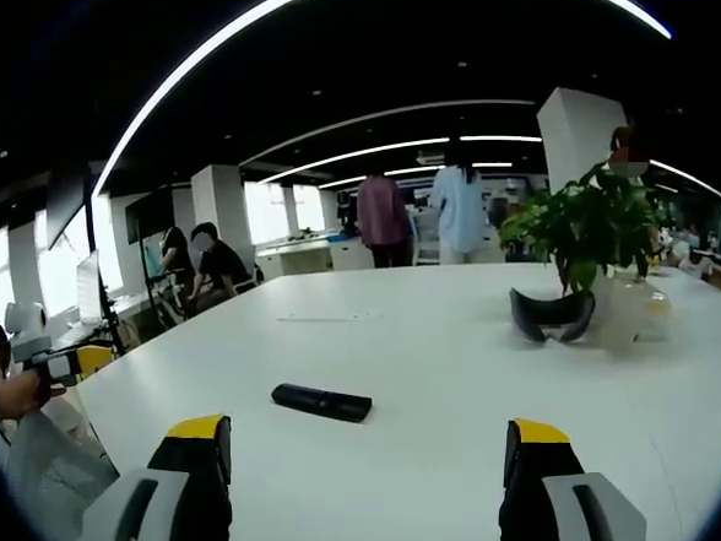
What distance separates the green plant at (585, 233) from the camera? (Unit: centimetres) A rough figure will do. 31 centimeters.
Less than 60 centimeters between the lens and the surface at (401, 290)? No.
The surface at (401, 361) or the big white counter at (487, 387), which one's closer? The big white counter at (487, 387).
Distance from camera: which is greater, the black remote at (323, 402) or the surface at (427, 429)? The black remote at (323, 402).
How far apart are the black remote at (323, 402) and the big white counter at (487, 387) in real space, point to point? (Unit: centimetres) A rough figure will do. 22 centimeters.
